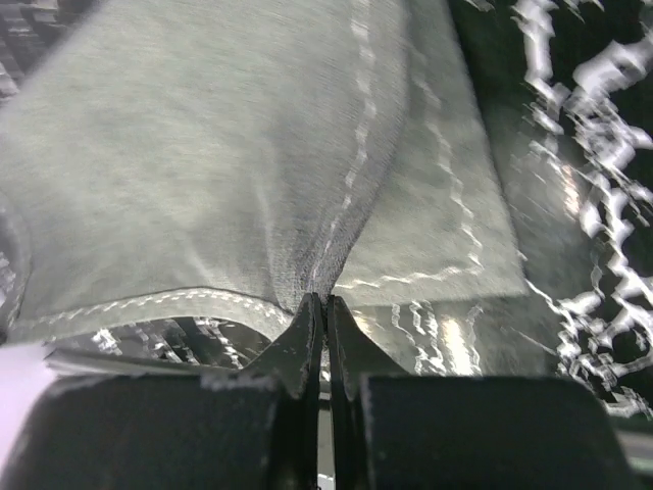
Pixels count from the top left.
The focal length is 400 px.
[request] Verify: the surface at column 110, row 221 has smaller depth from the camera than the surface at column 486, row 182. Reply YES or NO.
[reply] NO
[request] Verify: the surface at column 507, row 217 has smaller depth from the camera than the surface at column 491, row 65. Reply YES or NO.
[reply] NO
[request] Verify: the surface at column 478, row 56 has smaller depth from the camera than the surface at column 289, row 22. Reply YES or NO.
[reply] YES
